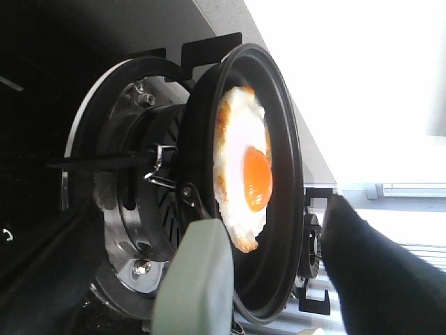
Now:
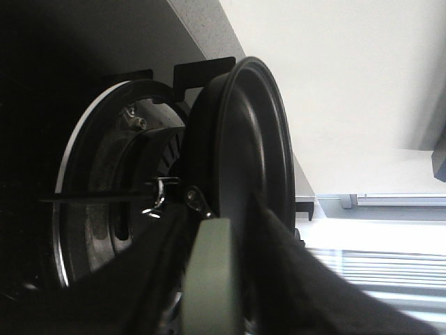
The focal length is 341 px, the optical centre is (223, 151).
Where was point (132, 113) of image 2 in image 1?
[140, 89]
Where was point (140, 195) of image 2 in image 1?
[139, 162]
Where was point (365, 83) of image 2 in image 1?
[387, 65]
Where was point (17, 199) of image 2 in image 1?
[27, 166]
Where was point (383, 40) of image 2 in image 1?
[405, 18]
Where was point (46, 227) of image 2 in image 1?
[55, 193]
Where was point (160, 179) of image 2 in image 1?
[160, 146]
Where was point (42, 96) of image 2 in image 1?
[50, 70]
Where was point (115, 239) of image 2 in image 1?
[123, 209]
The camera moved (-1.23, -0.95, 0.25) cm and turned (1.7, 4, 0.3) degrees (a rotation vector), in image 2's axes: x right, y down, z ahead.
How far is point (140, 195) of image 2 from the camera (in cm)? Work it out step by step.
Match in image 1: (139, 162)
Lens distortion: small
Without the rotation = (139, 162) rotated by (-1.7, -4, -0.3) degrees = (113, 173)
Parallax in x = 113 − 140 = -27 px
Pixels from centre = 113 − 223 = -110 px
Depth = (focal length × move right − pixels from centre × move ahead) ÷ parallax = (341 × (-1.23) − (-110) × 0.25) ÷ (-27) = (-419.43 − (-27.5)) ÷ (-27) = -391.93 ÷ (-27) = 14.5 cm
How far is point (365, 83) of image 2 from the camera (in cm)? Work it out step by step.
Match in image 1: (387, 65)
Lens distortion: small
Without the rotation = (387, 65) rotated by (-1.7, -4, -0.3) degrees = (357, 77)
Parallax in x = 357 − 365 = -8 px, too small to triangulate
Estimated depth ≈ 55.3 cm
